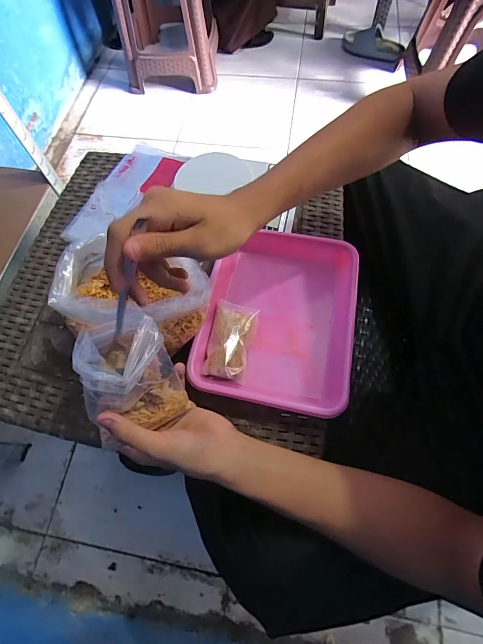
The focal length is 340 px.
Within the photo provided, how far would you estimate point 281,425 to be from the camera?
40.0 centimetres

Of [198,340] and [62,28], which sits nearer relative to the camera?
[198,340]

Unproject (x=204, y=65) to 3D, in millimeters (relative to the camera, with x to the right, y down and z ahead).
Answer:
(-138, -976, 1192)

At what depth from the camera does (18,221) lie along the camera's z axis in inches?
27.53

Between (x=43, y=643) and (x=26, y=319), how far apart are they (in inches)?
19.69

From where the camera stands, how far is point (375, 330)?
56.8cm

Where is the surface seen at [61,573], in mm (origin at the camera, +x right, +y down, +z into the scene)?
(-365, 496, 720)

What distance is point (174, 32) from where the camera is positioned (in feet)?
4.411

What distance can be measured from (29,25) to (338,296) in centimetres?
132.6

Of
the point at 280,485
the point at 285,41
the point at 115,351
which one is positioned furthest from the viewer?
the point at 285,41

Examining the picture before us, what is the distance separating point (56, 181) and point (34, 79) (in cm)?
63.1

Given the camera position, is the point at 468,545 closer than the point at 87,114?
Yes

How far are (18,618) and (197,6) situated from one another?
1651mm

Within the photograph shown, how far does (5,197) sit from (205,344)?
0.634m

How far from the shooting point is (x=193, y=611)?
70.0 cm

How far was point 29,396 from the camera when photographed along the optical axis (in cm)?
41.1

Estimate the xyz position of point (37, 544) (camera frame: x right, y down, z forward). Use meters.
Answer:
(-0.430, 0.455, 0.742)

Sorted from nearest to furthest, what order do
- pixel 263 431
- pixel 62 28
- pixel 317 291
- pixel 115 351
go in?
pixel 115 351 → pixel 263 431 → pixel 317 291 → pixel 62 28

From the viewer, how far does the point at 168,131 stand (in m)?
1.144

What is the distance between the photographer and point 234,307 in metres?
0.421

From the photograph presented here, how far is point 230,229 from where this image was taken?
257mm

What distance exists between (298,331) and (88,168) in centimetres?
44.1

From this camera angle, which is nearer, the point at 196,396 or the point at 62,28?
the point at 196,396
